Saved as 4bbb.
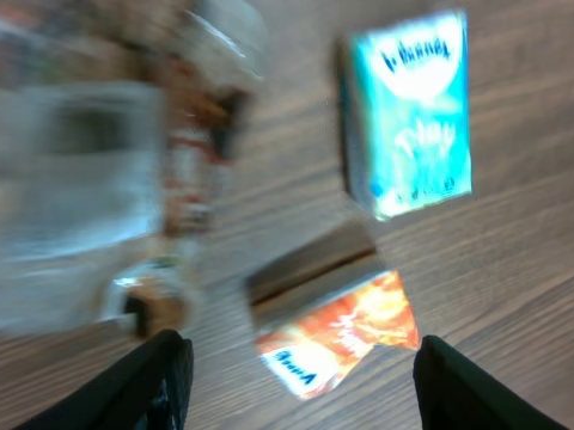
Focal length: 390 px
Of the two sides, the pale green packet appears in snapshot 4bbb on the right.
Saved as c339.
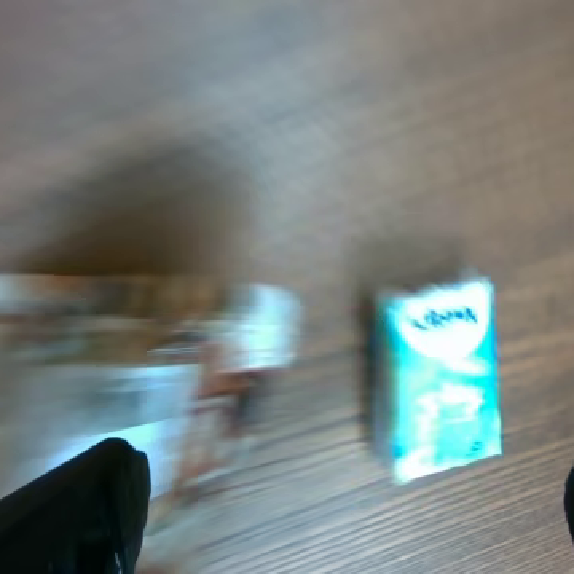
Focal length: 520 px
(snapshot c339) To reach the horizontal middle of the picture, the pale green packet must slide left.
